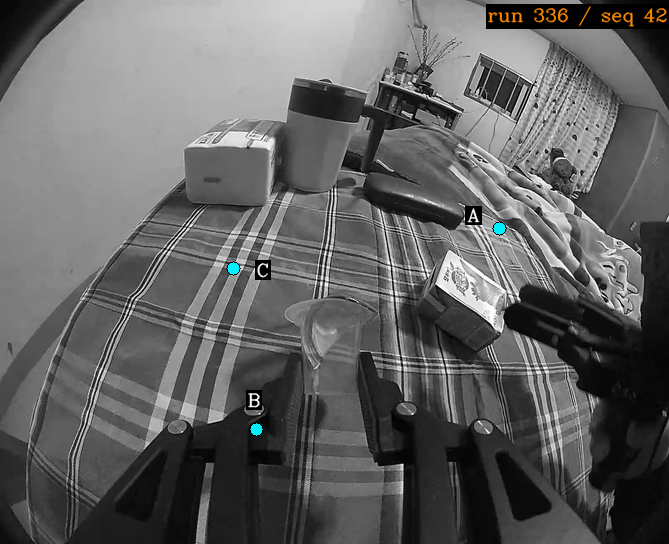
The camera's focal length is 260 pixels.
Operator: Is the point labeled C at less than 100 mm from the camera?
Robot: Nope.
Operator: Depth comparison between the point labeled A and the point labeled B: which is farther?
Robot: point labeled A
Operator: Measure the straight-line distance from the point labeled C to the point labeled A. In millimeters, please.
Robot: 427
